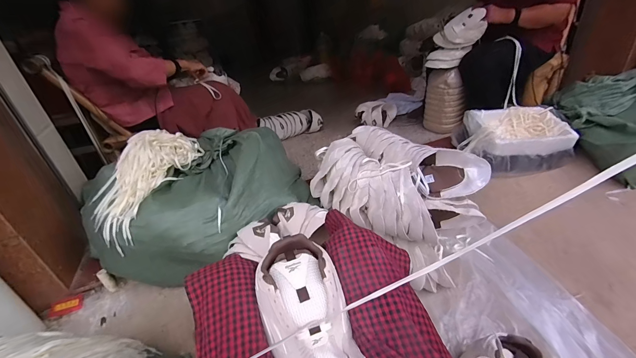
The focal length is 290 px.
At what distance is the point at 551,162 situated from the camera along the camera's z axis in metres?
1.161

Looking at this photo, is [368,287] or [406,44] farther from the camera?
[406,44]

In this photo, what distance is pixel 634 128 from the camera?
1.037 m

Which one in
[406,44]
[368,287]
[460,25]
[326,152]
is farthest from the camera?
[406,44]

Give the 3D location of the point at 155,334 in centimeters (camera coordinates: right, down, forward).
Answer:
(-46.4, 44.3, 82.9)

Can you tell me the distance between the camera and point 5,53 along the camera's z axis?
3.090ft

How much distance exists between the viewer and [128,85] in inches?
43.67

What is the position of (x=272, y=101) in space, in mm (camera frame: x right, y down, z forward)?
(-423, -726, 2722)

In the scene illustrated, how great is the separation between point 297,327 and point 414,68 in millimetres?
2215

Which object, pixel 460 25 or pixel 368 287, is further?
pixel 460 25

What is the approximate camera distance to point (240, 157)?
91.5cm

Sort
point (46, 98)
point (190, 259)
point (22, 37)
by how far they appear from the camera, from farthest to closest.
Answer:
point (22, 37) → point (46, 98) → point (190, 259)

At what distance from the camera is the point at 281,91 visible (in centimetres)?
276.6

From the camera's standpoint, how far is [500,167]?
45.56 inches

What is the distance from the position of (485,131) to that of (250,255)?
101.7 centimetres

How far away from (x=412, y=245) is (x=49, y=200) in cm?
112.4

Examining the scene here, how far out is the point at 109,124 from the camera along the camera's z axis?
1.210 meters

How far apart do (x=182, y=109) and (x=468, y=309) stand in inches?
49.85

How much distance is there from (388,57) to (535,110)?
3.452 ft

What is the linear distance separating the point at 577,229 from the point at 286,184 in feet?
3.217

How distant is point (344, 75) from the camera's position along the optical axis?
7.546ft

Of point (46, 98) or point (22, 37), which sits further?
point (22, 37)

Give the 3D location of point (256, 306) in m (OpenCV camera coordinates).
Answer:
(-0.091, 0.189, 0.429)
